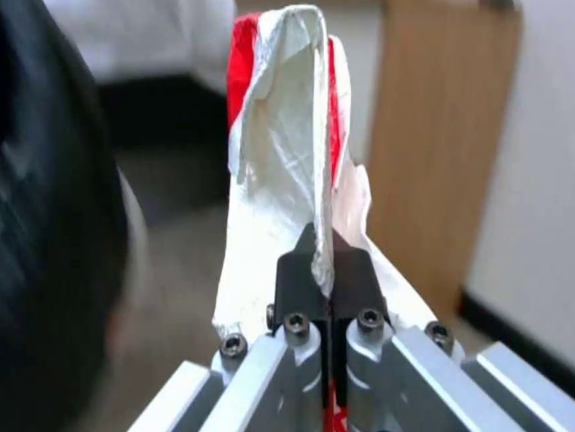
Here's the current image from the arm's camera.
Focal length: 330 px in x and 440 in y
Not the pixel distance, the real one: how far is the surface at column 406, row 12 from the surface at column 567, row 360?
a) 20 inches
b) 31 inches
a
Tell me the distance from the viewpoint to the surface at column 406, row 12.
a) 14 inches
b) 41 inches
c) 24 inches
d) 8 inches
a
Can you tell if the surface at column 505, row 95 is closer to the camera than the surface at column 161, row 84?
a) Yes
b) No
a
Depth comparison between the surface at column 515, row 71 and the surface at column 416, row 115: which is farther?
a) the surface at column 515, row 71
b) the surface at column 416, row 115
a
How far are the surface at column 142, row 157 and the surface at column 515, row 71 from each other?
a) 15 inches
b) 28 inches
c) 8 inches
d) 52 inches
b
